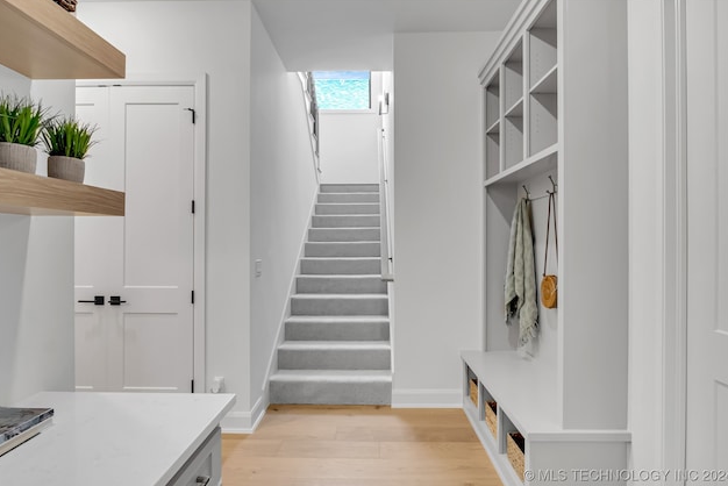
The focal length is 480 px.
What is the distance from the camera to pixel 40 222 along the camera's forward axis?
1417mm

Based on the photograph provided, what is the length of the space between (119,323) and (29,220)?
1829mm

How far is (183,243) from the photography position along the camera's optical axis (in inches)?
119

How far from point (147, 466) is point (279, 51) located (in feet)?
11.8

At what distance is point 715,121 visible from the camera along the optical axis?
1.43m

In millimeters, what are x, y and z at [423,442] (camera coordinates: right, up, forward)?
(357, -1188, 2852)

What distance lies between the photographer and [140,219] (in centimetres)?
302

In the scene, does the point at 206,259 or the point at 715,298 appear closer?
the point at 715,298

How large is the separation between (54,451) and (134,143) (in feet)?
7.81

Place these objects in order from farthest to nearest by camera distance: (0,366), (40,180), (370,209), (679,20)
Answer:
1. (370,209)
2. (679,20)
3. (0,366)
4. (40,180)

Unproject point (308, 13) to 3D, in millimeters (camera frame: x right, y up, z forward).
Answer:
(-374, 1555, 3231)

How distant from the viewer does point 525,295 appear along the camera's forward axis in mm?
2911

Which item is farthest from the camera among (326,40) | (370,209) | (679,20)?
(370,209)

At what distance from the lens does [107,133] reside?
3.02 m

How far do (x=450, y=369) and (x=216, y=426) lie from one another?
2.45 metres

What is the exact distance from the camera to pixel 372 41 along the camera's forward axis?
3.69m

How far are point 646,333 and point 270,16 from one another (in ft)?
9.68

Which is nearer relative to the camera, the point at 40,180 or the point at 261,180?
the point at 40,180

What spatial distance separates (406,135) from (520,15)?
1.21 meters

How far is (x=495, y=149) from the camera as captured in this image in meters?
3.40

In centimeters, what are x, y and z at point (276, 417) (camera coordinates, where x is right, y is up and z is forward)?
(-59, -118, 323)

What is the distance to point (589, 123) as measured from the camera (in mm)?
1950

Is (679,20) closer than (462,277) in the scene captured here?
Yes
